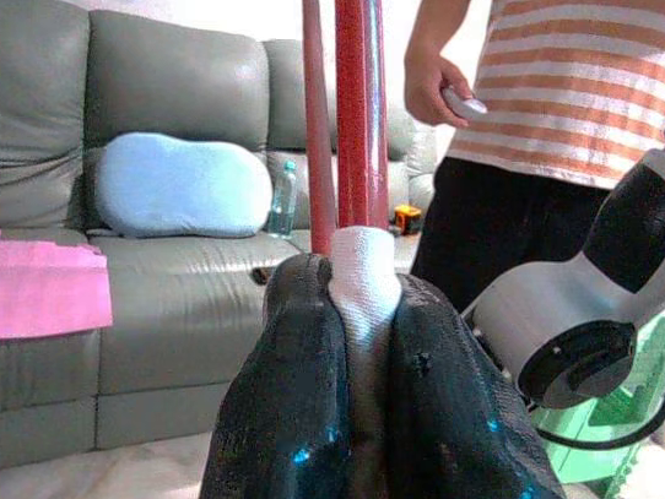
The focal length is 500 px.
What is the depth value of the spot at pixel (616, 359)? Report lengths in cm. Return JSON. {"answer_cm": 27.1}
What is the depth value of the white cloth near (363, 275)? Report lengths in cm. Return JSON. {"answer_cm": 7.7}
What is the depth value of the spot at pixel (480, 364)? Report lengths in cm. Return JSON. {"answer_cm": 6.6}
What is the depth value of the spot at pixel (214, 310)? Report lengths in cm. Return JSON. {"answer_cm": 102.5}
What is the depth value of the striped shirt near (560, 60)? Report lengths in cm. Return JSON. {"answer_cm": 70.9}
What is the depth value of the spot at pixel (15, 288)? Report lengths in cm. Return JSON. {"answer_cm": 88.8}
